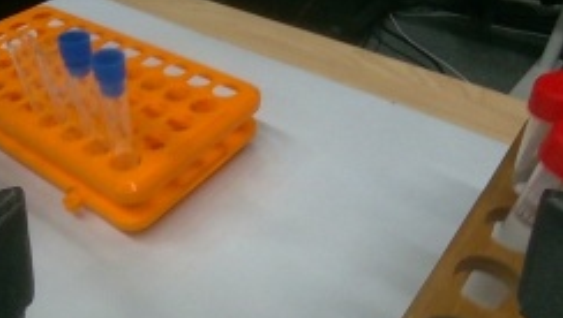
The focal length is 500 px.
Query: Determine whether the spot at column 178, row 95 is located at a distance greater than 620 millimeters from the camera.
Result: Nope.
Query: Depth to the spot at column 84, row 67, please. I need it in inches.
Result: Somewhere near 9.5 inches.
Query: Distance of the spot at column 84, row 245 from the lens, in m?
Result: Roughly 0.285 meters.
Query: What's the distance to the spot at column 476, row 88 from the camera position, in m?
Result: Around 0.463 meters.
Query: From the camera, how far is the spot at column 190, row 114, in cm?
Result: I'd estimate 30.6 centimeters.
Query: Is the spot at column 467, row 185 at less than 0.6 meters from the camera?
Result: Yep.
